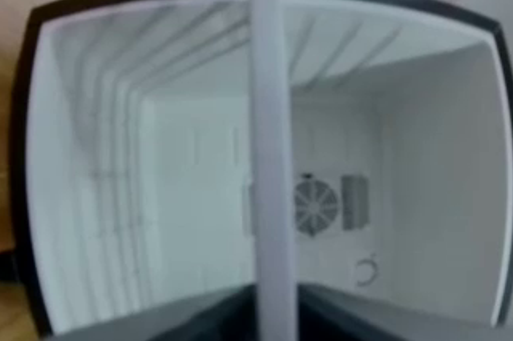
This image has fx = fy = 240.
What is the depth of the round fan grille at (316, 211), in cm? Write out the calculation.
Physical size ≈ 8.5 cm
Edges: (316, 178), (316, 234)
Apparent size = 234 - 178 = 56 px
Distance = focal length × physical size / apparent size = 240 × 8.5 / 56 = 36.4 cm
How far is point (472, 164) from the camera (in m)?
0.210
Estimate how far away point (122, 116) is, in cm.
26.2
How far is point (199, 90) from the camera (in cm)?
30.7
